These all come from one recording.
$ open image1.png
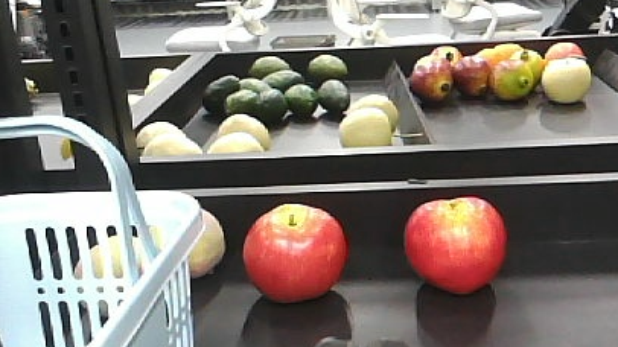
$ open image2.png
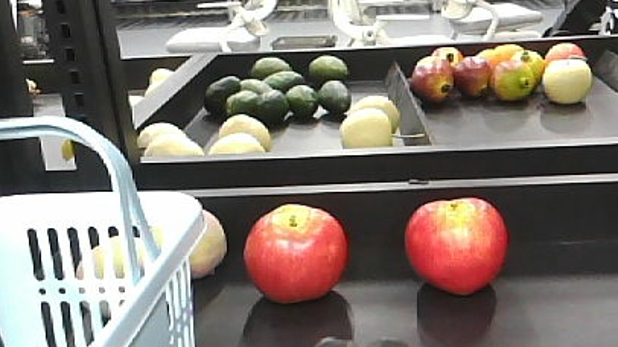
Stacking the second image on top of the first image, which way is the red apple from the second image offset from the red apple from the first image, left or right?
left
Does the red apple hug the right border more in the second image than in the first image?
no
